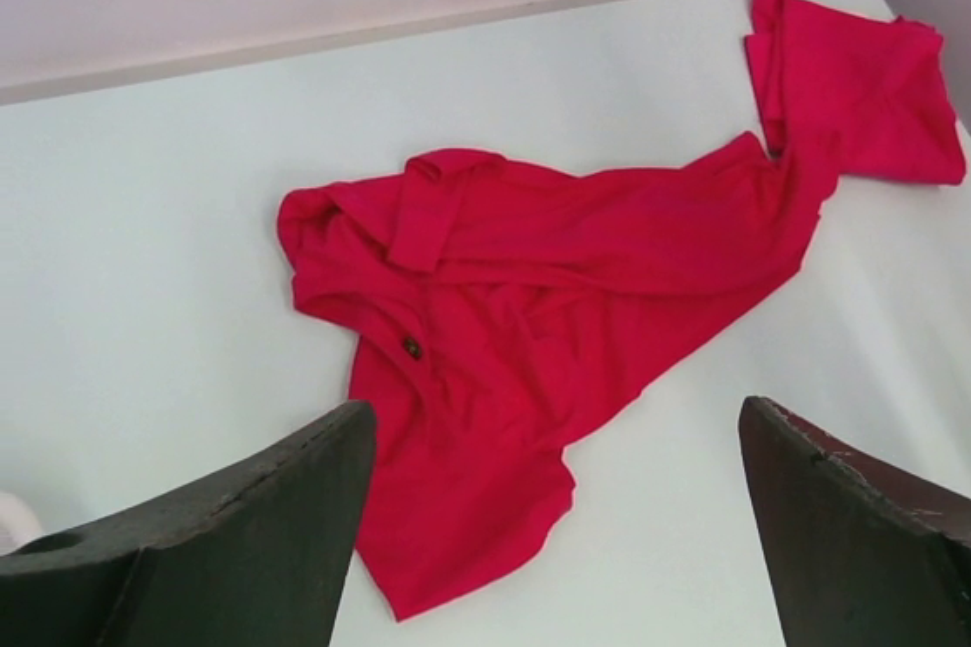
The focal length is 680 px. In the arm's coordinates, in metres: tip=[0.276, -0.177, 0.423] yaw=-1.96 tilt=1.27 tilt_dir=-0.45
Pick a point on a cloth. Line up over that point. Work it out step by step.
Cloth: pixel (516, 295)
Spot straight below the gripper: (466, 548)
Offset right in the image ≈ 0.033 m
Offset up in the image ≈ 0.209 m
Image right, in the arm's axes = (cos(yaw), sin(yaw)) = (cos(-1.96), sin(-1.96)) = (-0.379, -0.925)
Image up, in the arm's axes = (-sin(yaw), cos(yaw)) = (0.925, -0.379)
Move = offset right × image right + offset up × image up = 0.033 × (-0.379, -0.925) + 0.209 × (0.925, -0.379) = (0.181, -0.110) m
Goal = tip + move = (0.276, -0.177) + (0.181, -0.110) = (0.457, -0.287) m
Length of the move = √(0.181² + (-0.110)²) = 0.212 m
Lined up to begin with (within 0.02 m)? 0.212 ≥ 0.02, so no
